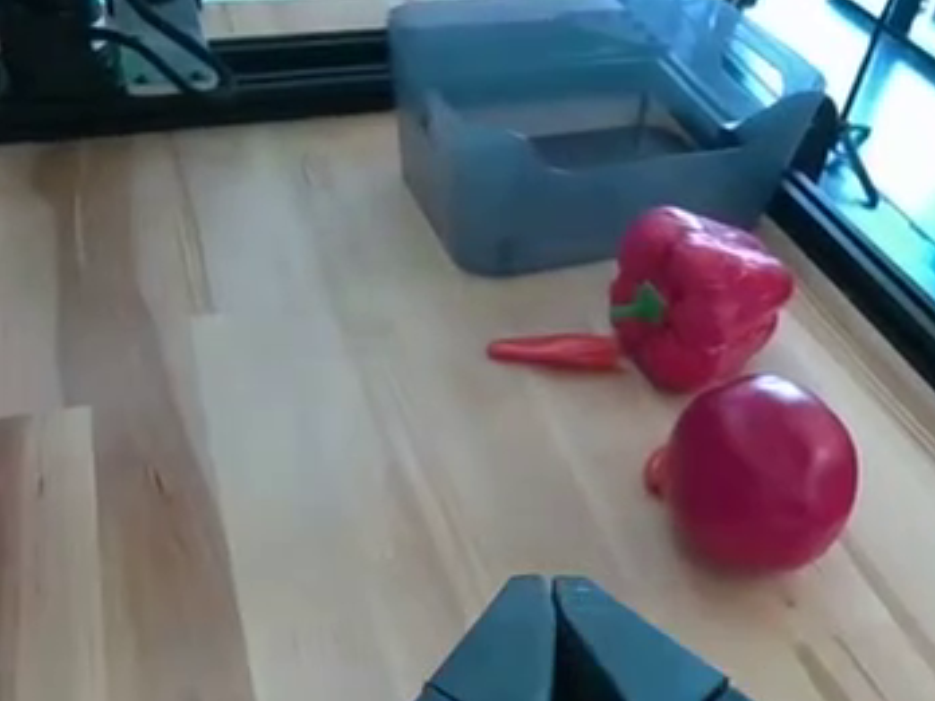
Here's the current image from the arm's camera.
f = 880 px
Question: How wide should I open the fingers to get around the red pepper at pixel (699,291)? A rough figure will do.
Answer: about 0.07 m

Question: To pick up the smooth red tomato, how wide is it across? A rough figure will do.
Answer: about 0.07 m

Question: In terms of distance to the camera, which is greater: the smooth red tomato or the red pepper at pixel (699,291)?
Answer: the red pepper

